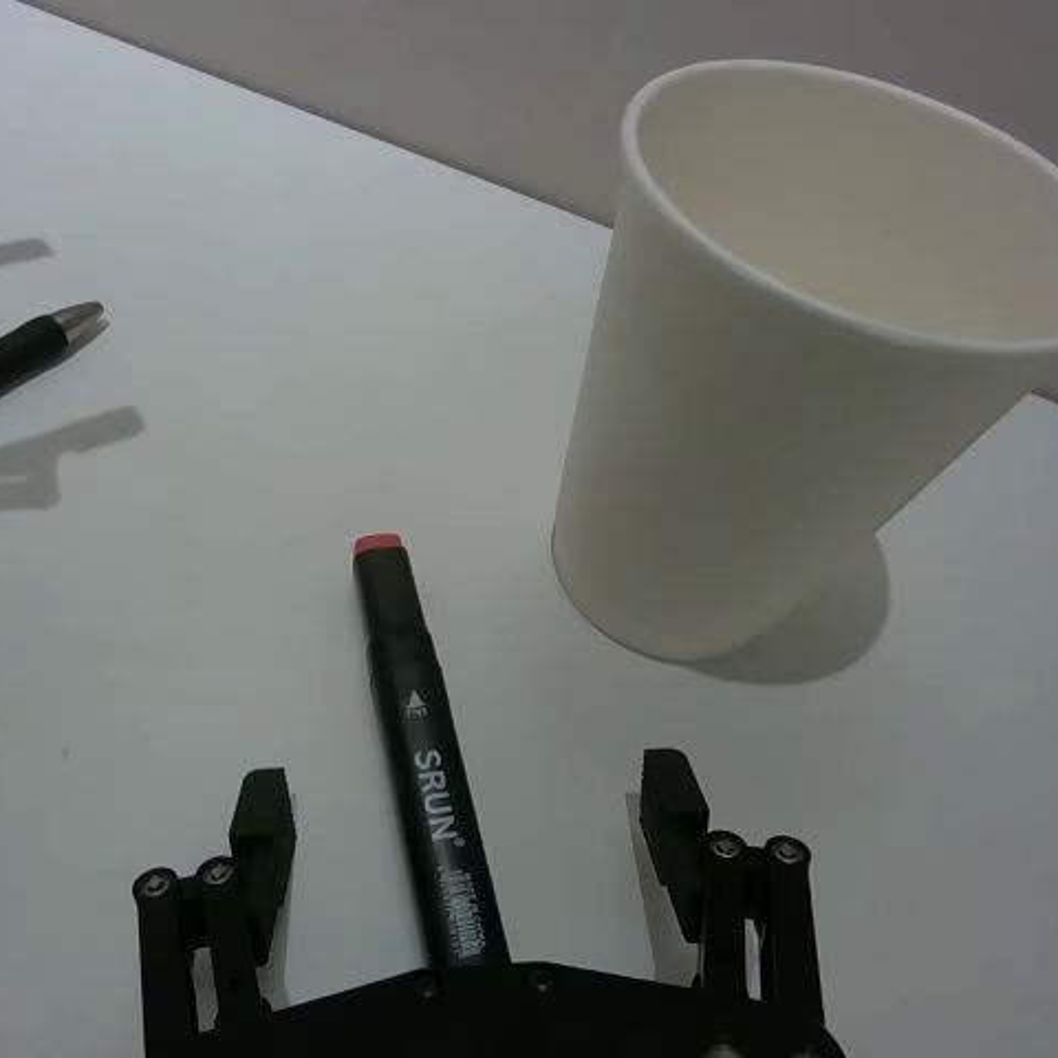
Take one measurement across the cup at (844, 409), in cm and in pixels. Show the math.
Real span: about 14.0 cm
Opposite edges: (797, 681), (900, 88)
Span in pixels = sqrt((900 - 797)^2 + (681 - 88)^2) = 602 px
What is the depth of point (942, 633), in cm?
24.2
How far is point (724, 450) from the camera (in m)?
0.150
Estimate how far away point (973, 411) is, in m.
0.134
